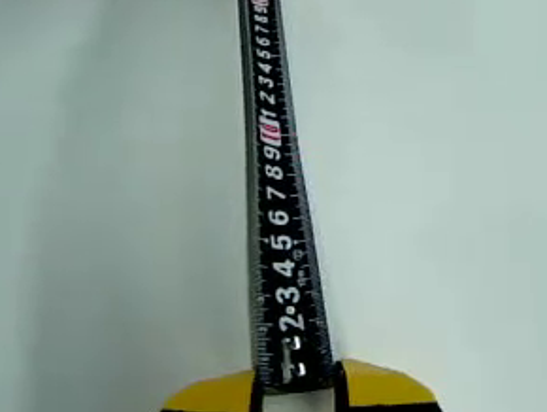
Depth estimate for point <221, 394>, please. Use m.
Around 0.090 meters.

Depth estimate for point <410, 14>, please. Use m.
Around 0.212 meters.

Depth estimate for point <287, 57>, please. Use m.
Around 0.197 meters.

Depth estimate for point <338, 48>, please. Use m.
Around 0.199 meters.

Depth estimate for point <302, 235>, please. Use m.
Around 0.145 meters.

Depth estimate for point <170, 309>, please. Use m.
Around 0.143 meters.

